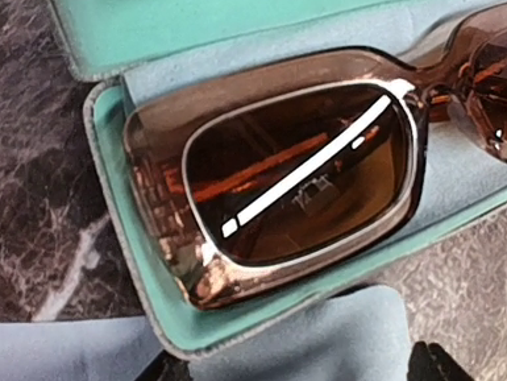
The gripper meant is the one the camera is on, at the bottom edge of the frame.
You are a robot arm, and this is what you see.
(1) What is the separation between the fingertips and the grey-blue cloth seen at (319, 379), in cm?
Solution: 1.5
